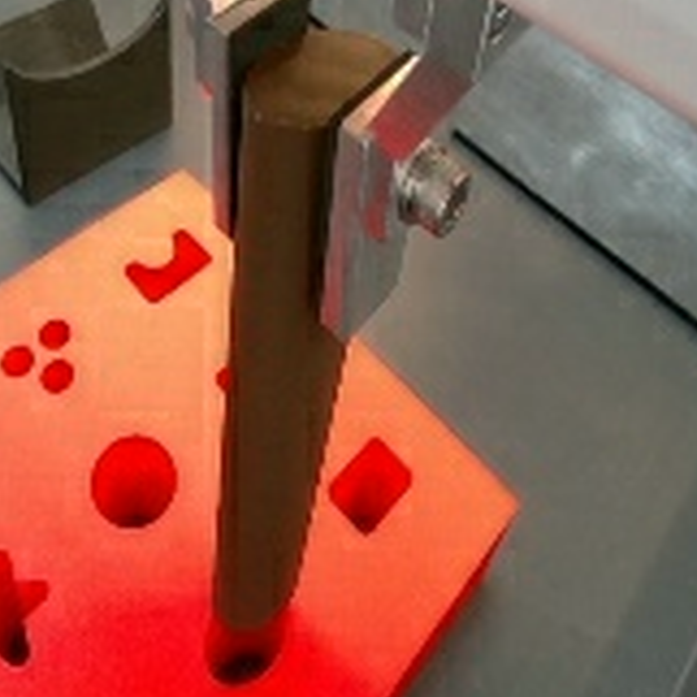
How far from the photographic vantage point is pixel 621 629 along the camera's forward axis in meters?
0.341

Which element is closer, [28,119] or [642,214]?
[28,119]

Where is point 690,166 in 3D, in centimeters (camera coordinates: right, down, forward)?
(22.2, -8.9, 47.9)

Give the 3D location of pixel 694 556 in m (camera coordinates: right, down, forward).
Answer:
(0.178, 0.081, 0.373)

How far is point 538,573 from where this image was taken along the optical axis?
1.143 ft

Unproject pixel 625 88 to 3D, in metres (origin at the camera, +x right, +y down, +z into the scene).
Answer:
(0.189, -0.134, 0.499)

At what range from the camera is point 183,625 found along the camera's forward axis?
0.809 ft

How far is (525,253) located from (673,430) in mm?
126

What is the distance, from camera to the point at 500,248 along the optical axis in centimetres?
47.8

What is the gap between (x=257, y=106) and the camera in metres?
0.123

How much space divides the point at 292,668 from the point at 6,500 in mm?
125

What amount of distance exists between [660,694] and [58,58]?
48.0cm

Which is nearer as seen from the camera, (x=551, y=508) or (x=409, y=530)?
(x=409, y=530)

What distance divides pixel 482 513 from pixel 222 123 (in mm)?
206

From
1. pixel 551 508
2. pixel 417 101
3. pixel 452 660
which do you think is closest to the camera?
pixel 417 101

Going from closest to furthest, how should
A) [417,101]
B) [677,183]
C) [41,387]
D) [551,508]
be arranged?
[417,101]
[41,387]
[551,508]
[677,183]

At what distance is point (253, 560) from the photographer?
0.200m

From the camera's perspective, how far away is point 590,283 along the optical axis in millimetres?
476

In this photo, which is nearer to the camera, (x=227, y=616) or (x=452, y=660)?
(x=227, y=616)

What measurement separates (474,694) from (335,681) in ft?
0.292

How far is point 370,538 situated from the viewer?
28.3cm

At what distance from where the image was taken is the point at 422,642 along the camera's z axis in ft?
0.864
